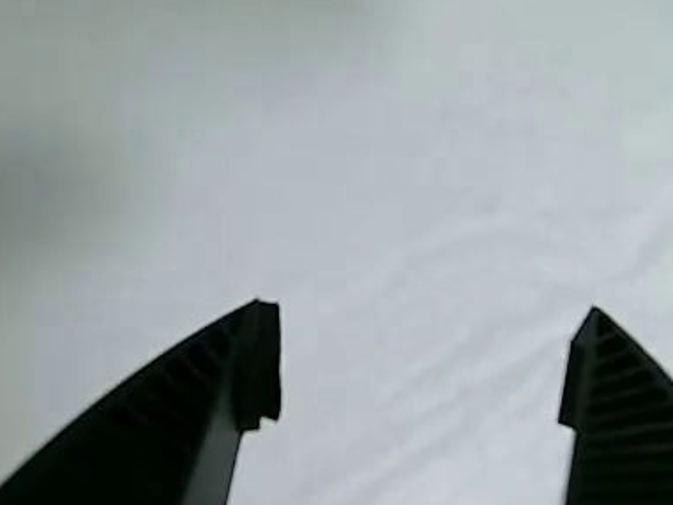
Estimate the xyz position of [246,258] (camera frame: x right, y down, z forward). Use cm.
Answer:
(-2.3, 0.2, 20.6)

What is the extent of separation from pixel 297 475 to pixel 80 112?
0.356ft

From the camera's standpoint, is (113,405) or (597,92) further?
(597,92)

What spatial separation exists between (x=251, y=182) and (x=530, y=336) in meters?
0.09

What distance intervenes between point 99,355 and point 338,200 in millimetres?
73

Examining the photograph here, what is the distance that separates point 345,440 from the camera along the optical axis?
0.21 meters

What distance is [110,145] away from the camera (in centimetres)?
20.2

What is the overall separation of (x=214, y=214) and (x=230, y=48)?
44 millimetres

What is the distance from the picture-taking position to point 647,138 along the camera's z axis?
22.2 centimetres

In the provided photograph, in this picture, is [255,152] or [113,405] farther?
[255,152]

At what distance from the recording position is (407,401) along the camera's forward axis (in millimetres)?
212

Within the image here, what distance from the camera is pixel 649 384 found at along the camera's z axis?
11.2 centimetres

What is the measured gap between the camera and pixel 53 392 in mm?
200

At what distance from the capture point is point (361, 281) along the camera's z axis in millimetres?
210

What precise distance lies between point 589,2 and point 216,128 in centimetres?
10.9

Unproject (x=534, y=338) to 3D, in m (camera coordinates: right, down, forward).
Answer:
(0.053, 0.023, 0.217)

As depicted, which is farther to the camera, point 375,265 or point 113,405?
point 375,265

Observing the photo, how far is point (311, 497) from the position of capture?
0.681ft

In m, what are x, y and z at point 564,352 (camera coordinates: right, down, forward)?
(0.061, 0.027, 0.218)

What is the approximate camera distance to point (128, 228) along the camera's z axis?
202mm
